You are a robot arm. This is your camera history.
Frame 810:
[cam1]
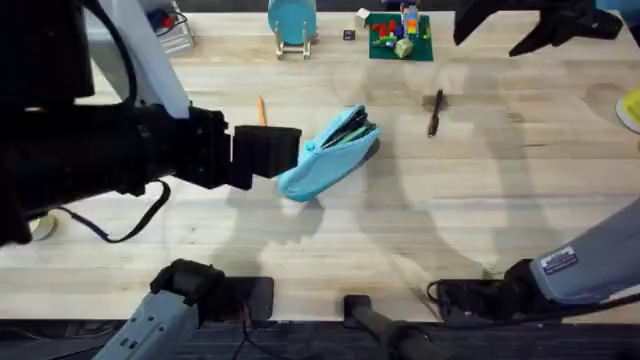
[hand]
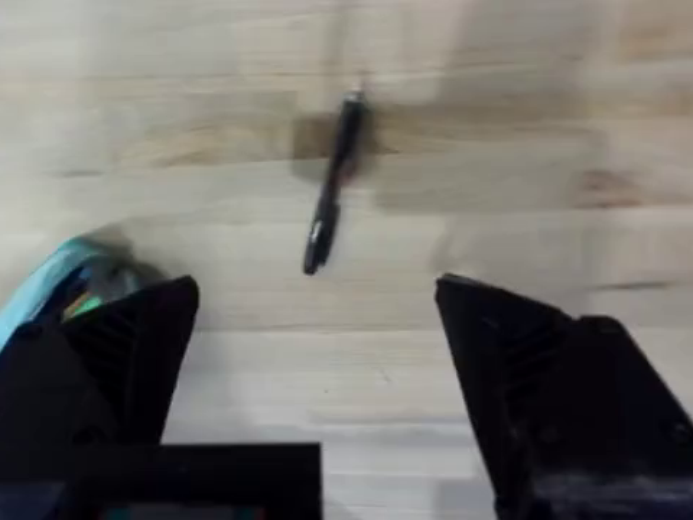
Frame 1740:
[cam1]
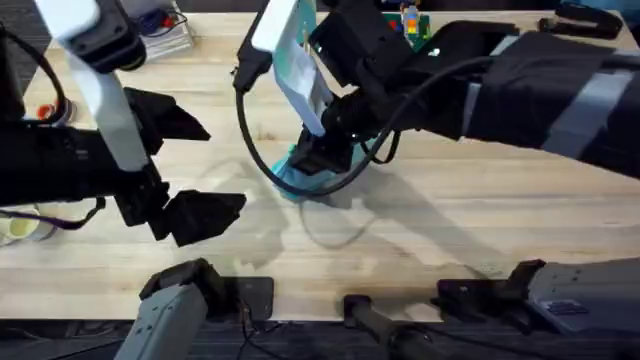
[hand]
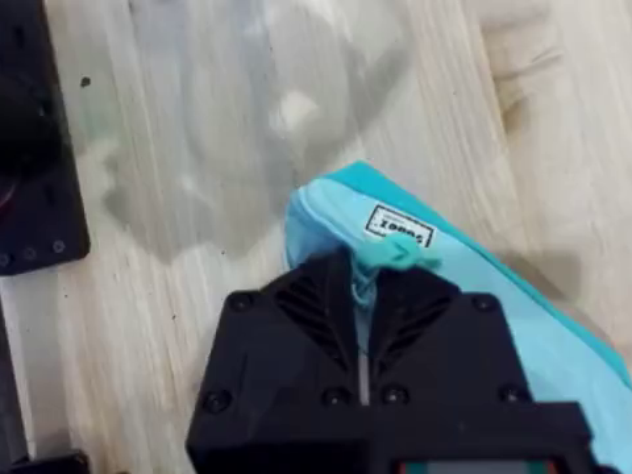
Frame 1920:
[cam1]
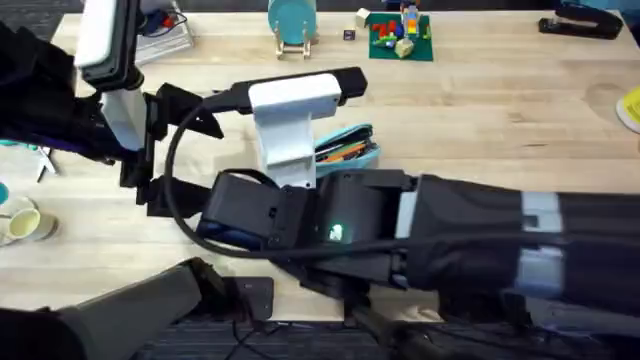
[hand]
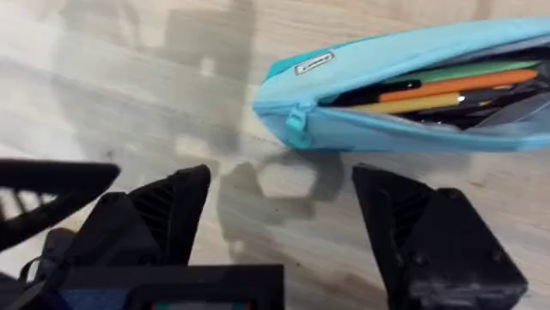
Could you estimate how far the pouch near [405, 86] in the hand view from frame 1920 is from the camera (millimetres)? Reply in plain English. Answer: Looks like 243 millimeters.
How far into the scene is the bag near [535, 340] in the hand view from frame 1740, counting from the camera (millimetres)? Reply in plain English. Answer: Its depth is about 196 millimeters.
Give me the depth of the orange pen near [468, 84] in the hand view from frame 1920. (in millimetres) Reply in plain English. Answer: 238 millimeters.
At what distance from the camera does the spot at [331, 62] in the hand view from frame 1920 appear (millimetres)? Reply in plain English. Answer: The spot at [331, 62] in the hand view from frame 1920 sits about 235 millimeters away.
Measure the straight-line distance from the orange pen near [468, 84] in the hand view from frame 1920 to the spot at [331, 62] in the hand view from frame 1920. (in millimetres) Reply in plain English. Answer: 106 millimeters
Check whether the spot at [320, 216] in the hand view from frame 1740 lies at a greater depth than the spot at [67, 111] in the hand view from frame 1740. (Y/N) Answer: N.
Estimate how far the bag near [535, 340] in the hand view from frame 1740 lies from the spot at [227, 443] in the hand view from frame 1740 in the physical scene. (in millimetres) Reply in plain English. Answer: About 136 millimeters, straight-line.
